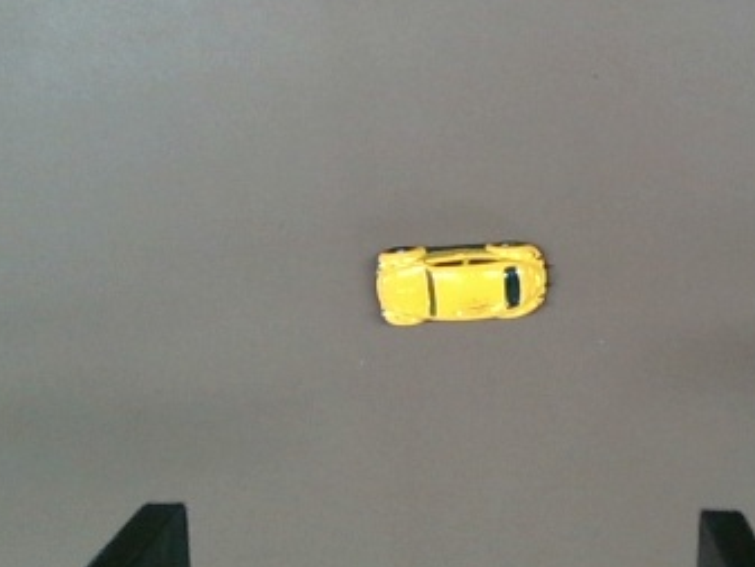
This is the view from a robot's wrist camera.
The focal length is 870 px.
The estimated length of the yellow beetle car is ten centimetres.
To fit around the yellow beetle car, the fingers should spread four centimetres.
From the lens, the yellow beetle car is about fifty-two centimetres away.
